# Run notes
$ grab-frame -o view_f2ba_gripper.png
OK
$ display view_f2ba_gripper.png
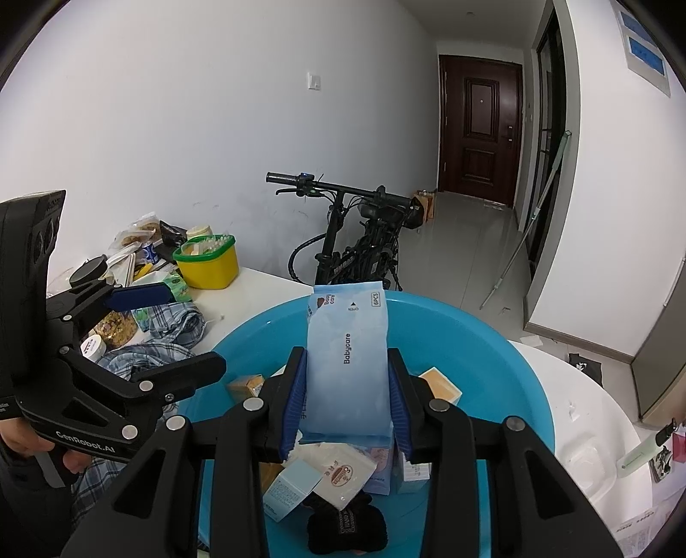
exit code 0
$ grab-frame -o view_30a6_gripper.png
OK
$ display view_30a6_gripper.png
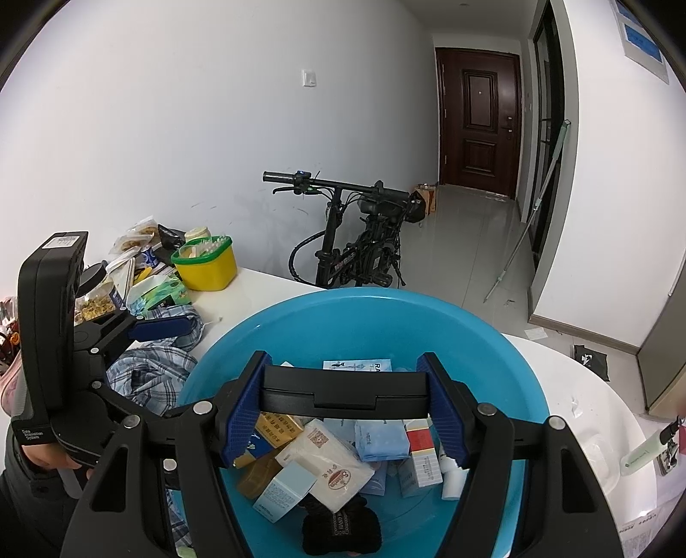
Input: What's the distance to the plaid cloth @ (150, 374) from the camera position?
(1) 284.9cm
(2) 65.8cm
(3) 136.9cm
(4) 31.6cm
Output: (4)
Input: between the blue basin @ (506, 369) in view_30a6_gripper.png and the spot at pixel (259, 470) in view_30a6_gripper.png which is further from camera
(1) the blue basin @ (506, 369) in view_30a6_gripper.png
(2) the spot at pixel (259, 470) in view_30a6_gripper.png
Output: (1)
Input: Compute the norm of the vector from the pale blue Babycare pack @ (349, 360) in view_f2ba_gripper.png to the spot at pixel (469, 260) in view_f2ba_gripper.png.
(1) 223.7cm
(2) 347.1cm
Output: (1)
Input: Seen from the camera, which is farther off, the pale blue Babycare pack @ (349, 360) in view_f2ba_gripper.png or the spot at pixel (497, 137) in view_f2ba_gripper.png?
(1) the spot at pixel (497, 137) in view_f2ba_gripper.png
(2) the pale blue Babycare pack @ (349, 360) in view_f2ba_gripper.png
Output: (1)
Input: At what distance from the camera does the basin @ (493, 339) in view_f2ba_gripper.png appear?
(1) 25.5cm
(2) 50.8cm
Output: (1)
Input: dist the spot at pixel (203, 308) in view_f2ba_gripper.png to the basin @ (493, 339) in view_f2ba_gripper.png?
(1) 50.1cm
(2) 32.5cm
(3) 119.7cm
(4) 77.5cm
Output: (1)
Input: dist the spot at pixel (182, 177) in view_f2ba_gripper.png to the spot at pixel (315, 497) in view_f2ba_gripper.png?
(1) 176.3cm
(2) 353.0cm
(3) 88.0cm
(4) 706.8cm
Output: (3)
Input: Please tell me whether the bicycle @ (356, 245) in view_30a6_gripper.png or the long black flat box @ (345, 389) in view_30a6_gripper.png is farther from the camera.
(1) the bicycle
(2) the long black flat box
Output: (1)
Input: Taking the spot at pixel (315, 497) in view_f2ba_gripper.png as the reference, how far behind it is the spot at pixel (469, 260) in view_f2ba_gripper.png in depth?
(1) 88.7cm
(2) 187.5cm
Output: (2)
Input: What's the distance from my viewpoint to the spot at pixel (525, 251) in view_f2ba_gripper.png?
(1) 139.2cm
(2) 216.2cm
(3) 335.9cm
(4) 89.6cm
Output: (2)
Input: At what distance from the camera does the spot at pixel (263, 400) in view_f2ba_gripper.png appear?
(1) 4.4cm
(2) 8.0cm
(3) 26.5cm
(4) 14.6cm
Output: (2)
